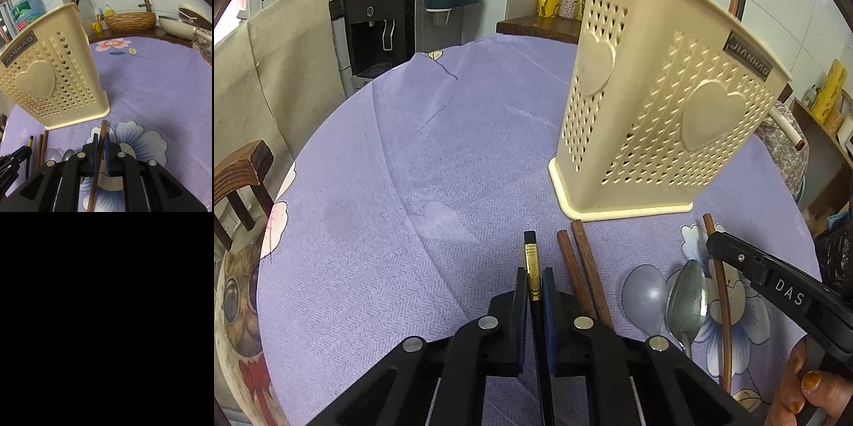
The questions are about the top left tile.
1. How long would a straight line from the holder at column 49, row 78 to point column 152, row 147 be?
Roughly 14.6 centimetres.
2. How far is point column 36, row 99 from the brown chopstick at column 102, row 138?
Roughly 10.4 centimetres.
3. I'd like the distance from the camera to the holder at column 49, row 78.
Roughly 9.2 centimetres.
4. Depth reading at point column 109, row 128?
Roughly 14.4 centimetres.
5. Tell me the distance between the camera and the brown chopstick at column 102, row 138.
Roughly 12.8 centimetres.
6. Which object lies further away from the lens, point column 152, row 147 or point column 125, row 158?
Point column 152, row 147.
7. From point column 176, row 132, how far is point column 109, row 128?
Roughly 9.9 centimetres.
